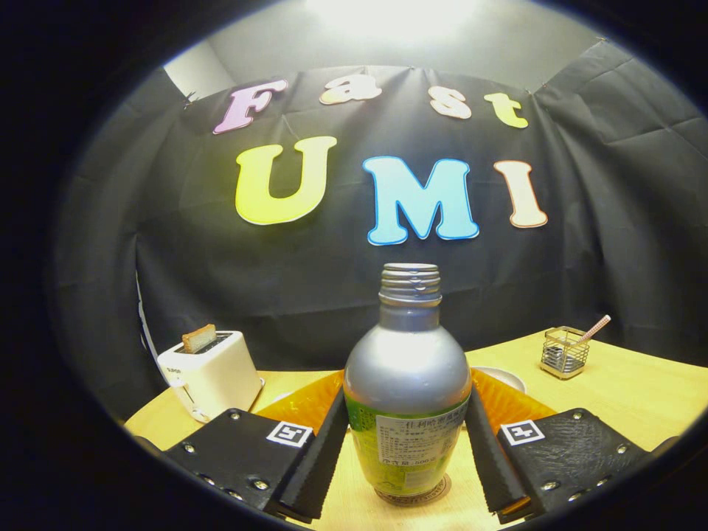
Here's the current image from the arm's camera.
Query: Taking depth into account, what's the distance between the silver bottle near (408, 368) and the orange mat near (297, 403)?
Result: 5.9 cm
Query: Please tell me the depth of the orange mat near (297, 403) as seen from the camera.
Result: 9.7 cm
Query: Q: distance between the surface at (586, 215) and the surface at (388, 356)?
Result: 102.4 cm
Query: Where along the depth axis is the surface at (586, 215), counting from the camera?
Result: 58.4 cm
